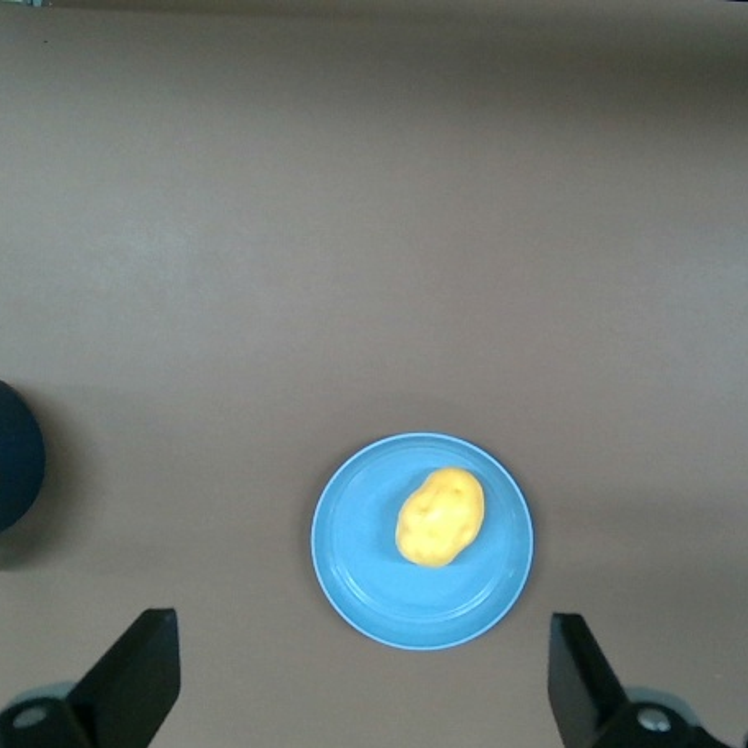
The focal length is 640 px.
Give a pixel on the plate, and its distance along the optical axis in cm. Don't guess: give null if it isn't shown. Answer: (376, 591), 59.0 cm
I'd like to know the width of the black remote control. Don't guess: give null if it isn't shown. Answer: null
